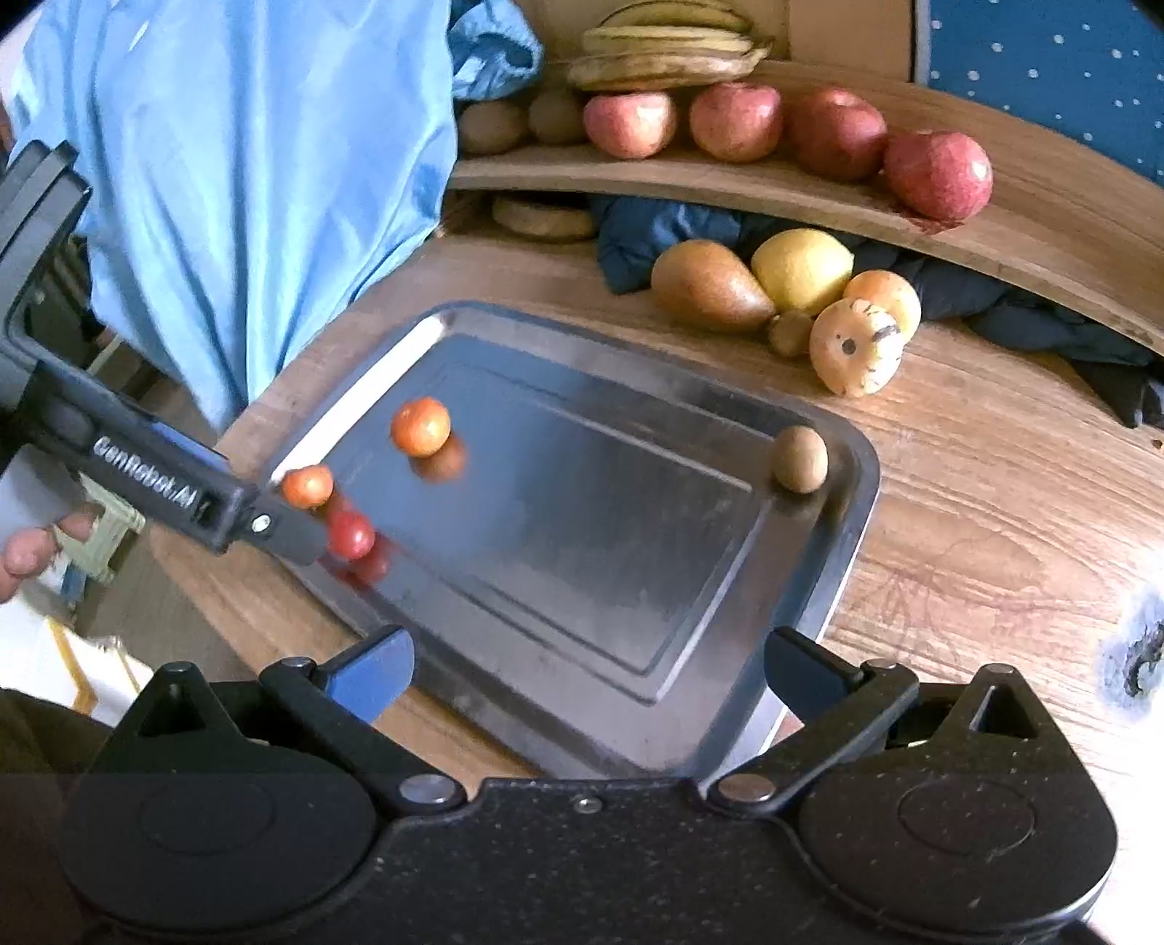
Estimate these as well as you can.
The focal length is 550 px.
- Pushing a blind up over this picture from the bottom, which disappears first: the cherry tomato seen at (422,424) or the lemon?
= the cherry tomato
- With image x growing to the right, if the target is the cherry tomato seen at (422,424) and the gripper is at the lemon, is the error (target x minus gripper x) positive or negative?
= negative
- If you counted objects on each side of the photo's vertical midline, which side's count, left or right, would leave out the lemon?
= left
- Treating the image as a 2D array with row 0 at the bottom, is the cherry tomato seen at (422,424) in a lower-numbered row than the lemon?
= yes
